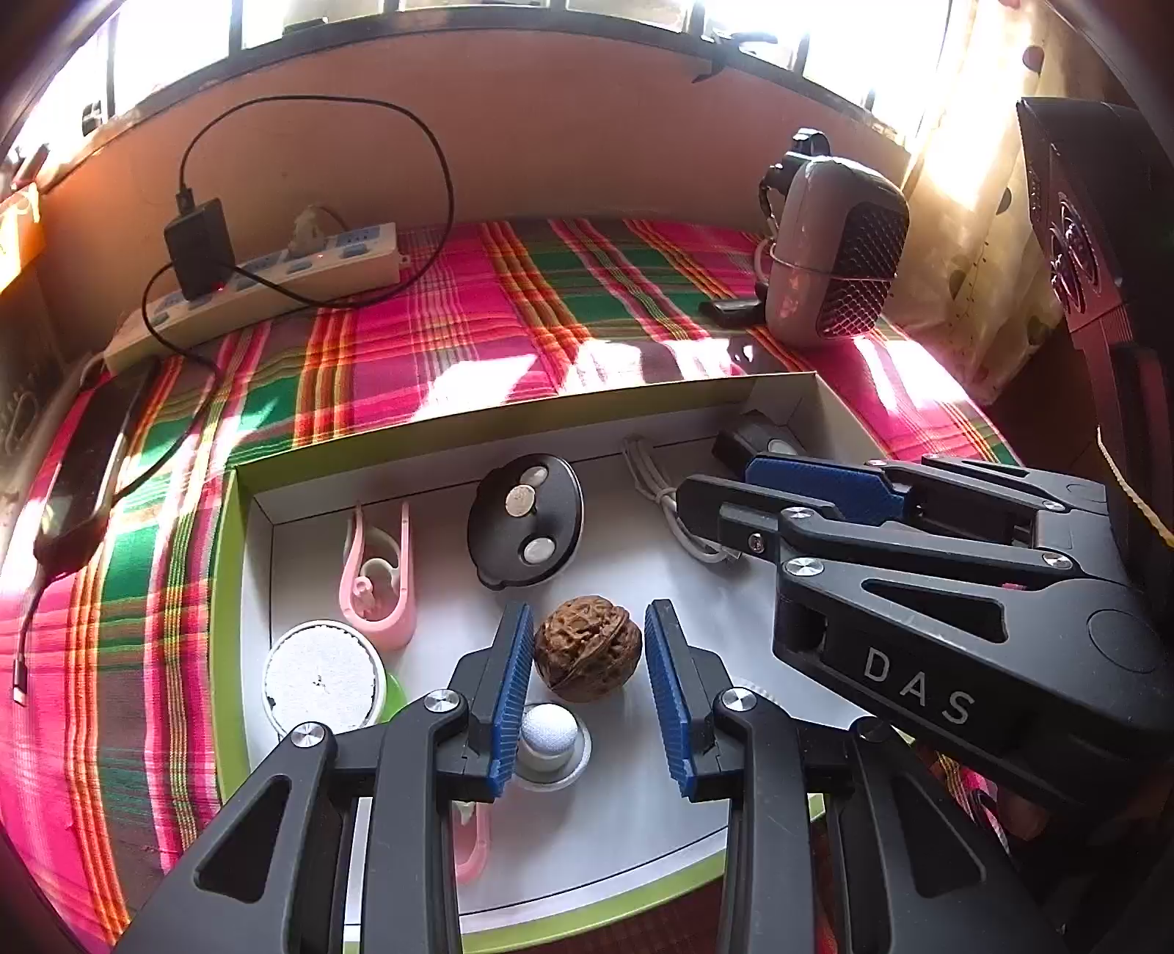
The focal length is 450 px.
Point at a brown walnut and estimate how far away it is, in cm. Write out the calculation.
Location: (587, 649)
Opposite edges: (542, 678), (631, 618)
Span in pixels = √((631 − 542)² + (678 − 618)²) = 107 px
Real span ≈ 2.9 cm
Distance = focal length × real span ÷ span in pixels = 450 × 2.9 ÷ 107 = 12.2 cm
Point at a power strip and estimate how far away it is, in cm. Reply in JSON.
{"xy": [260, 302], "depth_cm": 22.5}
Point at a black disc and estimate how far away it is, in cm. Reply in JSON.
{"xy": [525, 521], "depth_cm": 13.8}
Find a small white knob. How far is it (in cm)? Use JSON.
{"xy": [551, 734], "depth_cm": 9.1}
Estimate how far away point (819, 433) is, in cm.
19.1
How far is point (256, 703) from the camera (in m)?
0.095
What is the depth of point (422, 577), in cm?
14.2
